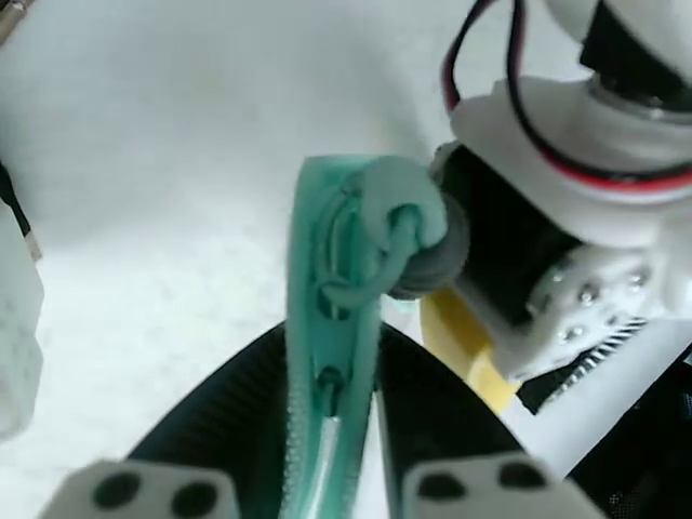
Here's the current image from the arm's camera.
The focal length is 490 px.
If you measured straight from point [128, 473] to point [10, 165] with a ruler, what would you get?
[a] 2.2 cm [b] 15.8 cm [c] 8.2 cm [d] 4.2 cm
b
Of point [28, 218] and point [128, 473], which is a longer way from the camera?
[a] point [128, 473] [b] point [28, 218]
b
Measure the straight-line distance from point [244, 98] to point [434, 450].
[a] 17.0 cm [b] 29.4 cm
a
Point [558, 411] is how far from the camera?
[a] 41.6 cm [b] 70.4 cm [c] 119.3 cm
a
